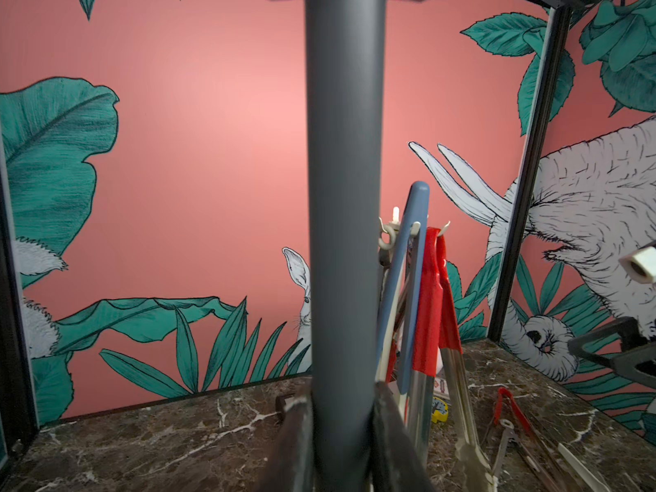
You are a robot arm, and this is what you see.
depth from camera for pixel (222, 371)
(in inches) Approximately 25.1 inches
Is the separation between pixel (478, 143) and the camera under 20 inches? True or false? False
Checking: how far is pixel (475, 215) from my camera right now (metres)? Approximately 0.833 metres
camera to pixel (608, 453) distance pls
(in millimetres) Approximately 533 millimetres
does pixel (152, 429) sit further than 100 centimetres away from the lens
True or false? False
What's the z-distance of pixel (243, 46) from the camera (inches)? Approximately 20.5 inches
